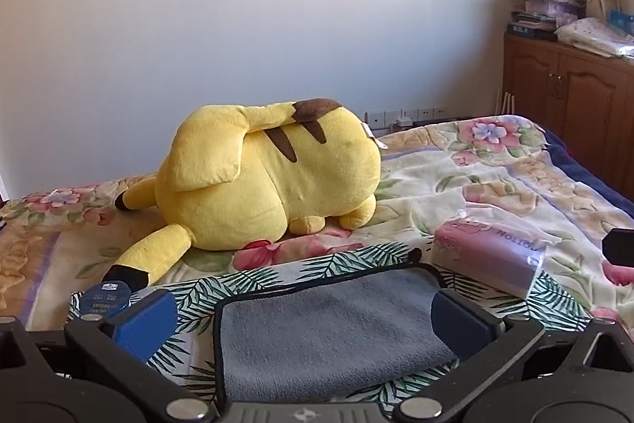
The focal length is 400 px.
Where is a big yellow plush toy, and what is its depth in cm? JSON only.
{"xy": [245, 174], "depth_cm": 60.0}
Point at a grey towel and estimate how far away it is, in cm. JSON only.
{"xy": [328, 340], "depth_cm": 41.9}
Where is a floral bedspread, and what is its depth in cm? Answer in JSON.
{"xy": [56, 244], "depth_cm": 62.3}
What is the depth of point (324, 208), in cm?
65.7
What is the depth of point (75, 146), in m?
1.490
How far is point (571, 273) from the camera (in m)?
0.509
